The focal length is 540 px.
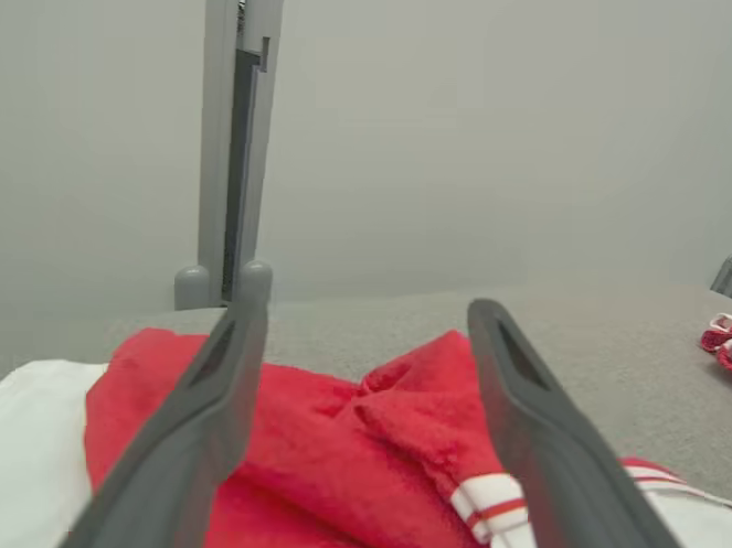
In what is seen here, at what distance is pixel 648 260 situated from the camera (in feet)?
3.186

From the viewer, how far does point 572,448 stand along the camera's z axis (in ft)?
0.233

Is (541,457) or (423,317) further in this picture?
(423,317)

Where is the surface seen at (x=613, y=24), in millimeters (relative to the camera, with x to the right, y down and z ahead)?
(327, -330, 697)

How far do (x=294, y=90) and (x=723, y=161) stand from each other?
0.772 meters

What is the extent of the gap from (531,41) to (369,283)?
0.375 m

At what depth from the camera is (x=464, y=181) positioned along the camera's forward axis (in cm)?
73.0

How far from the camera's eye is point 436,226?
0.751 meters

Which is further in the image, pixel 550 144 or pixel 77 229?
pixel 550 144

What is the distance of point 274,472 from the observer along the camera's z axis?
204 millimetres

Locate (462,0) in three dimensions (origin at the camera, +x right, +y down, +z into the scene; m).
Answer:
(0.110, -0.311, 0.607)

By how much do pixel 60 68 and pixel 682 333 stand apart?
22.93 inches

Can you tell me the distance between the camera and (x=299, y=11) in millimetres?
551

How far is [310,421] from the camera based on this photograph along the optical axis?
216 millimetres

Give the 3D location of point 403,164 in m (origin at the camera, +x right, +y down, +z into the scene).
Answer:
(0.049, -0.139, 0.684)

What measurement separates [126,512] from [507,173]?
29.27 inches

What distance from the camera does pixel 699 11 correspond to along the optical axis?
737 millimetres

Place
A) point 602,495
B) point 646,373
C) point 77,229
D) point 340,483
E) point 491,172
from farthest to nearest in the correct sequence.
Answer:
point 491,172
point 77,229
point 646,373
point 340,483
point 602,495

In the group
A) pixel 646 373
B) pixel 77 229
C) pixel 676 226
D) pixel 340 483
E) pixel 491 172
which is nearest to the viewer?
pixel 340 483

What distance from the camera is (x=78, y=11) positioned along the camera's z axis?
47.1 centimetres

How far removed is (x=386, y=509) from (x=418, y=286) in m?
0.603

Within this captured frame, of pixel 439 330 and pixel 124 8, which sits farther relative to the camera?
pixel 124 8

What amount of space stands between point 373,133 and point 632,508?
0.619 metres
